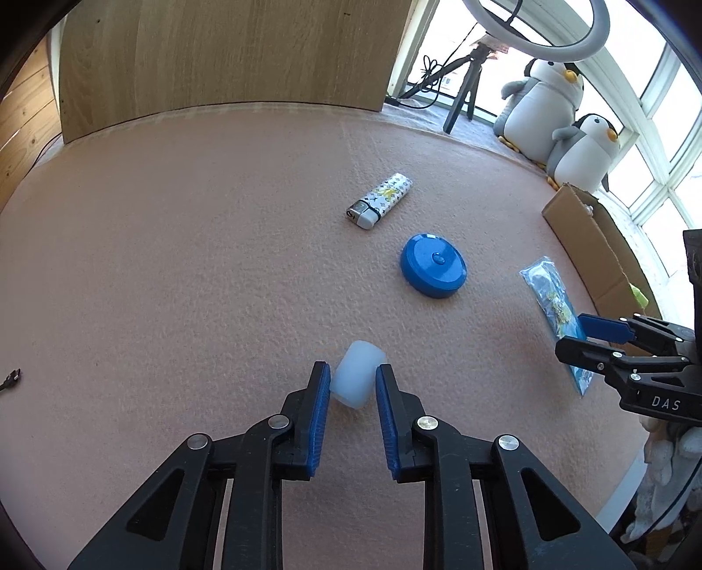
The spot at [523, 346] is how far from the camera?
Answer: about 181mm
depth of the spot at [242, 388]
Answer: about 125mm
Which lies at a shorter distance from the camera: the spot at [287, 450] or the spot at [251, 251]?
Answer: the spot at [287, 450]
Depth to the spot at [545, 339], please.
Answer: about 191mm
